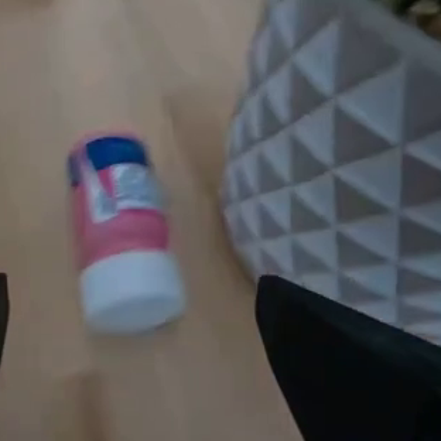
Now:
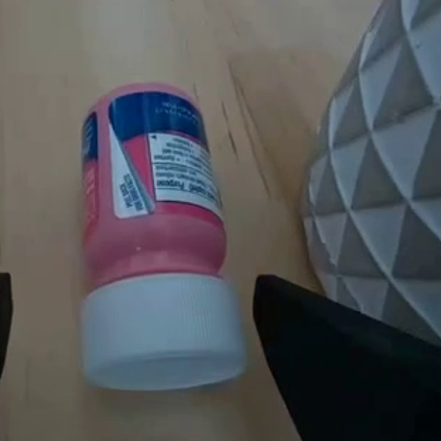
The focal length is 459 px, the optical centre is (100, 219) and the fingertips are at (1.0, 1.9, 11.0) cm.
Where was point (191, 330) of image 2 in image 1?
[149, 284]
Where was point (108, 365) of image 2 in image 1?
[100, 312]
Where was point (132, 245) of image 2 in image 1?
[107, 237]
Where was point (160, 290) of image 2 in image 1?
[128, 263]
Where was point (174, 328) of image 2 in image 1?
[139, 284]
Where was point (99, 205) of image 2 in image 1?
[84, 215]
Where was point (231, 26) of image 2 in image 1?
[164, 70]
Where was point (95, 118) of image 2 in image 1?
[74, 158]
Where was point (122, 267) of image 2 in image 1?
[102, 251]
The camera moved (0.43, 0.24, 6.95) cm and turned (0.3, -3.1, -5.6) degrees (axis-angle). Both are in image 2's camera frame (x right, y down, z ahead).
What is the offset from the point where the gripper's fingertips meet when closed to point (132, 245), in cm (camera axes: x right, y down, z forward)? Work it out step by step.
In image 1: (107, 237)
Lens distortion: small
With the camera's turn undone = (107, 237) rotated by (-0.3, 3.1, 5.6) degrees = (130, 241)
Shift in y = 241 - 245 = -4 px, too small to triangulate
Estimated depth ~ 10.1 cm
Right of the camera = (x - centre x) * depth / focal length = (132 - 100) * 10.1 / 459 = 0.7 cm
Down from the camera = (y - centre y) * depth / focal length = (245 - 219) * 10.1 / 459 = 0.6 cm
Offset = (right, down, depth) - fingertips = (0.7, 0.6, 10.1) - (1.0, 1.9, 11.0) = (-0.3, -1.3, -0.9) cm
Is that point where the fingertips would close? maybe
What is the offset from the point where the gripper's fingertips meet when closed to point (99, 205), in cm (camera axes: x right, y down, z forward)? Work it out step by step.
In image 1: (84, 215)
Lens distortion: small
With the camera's turn undone = (84, 215) rotated by (-0.3, 3.1, 5.6) degrees = (109, 217)
Shift in y = 217 - 205 = 12 px
Pixels from centre = 217 - 219 = -2 px
Depth = (focal length * move down - pixels from centre * move ahead) / shift = (459 * 0.24 - (-2) * 6.95) / 12 = (110.16 - (-13.9)) / 12 = 124.06 / 12 = 10.3 cm
Right of the camera = (x - centre x) * depth / focal length = (99 - 100) * 10.3 / 459 = 0.0 cm
Down from the camera = (y - centre y) * depth / focal length = (205 - 219) * 10.3 / 459 = -0.3 cm
Offset = (right, down, depth) - fingertips = (0.0, -0.3, 10.3) - (1.0, 1.9, 11.0) = (-1.0, -2.2, -0.7) cm
Is that point where the fingertips would close? no
